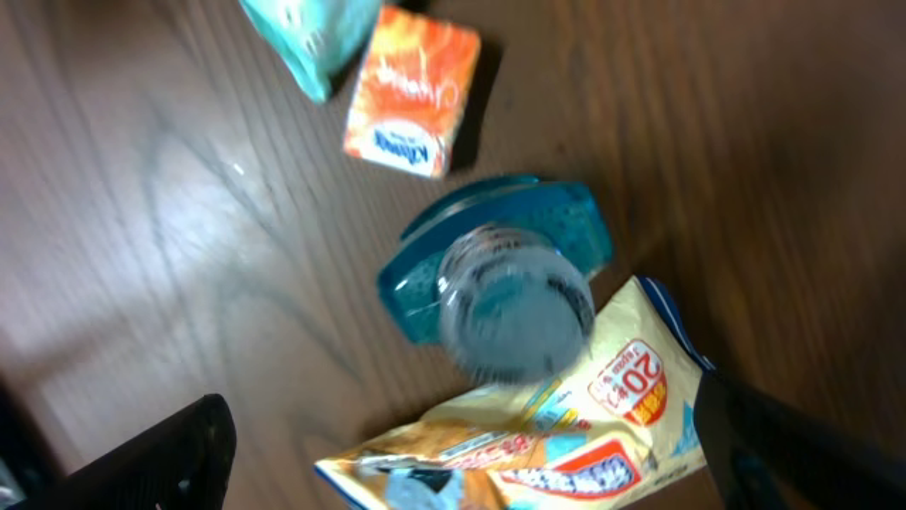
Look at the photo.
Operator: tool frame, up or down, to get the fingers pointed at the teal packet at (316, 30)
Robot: up
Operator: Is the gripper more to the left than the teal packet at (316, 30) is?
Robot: no
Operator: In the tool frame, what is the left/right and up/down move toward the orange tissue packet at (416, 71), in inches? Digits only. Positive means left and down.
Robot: 0.6, -2.3
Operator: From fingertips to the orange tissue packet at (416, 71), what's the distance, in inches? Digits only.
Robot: 6.9
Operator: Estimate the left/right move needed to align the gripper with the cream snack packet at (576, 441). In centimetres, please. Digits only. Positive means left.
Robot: -6.2
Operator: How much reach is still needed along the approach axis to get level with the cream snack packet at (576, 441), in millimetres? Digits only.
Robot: 94
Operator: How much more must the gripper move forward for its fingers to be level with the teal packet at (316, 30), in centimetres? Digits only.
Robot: 16.2
